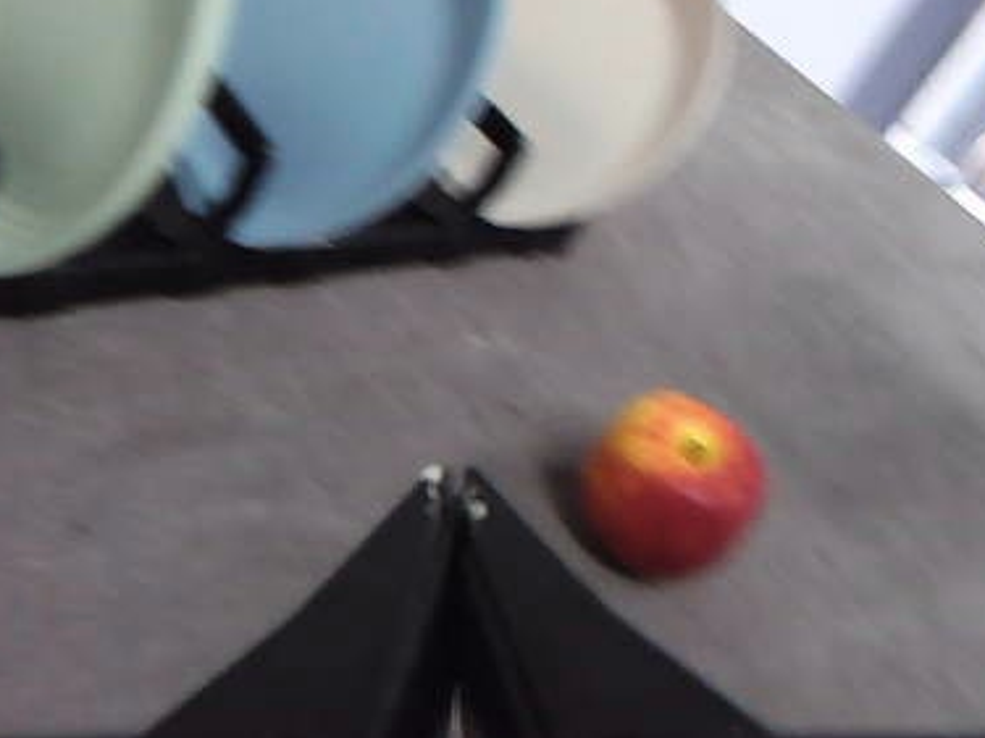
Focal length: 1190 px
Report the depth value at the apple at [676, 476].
0.475 m
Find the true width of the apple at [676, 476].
0.069 m
